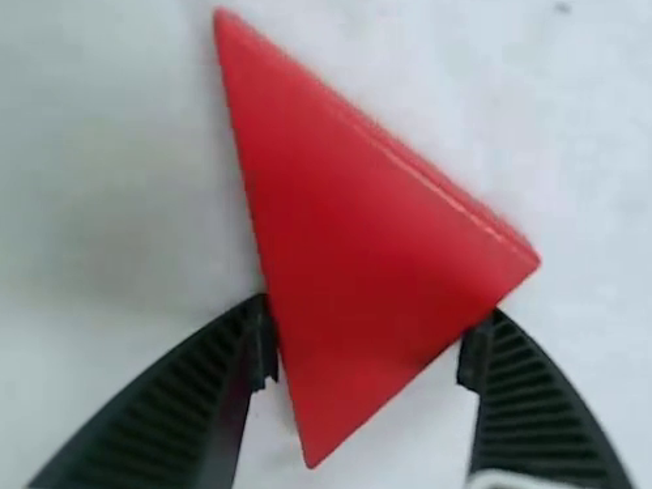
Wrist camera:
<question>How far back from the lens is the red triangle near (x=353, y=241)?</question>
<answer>4.0 inches.</answer>
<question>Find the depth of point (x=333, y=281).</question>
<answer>4.2 inches.</answer>
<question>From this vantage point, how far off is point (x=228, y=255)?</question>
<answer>4.3 inches.</answer>
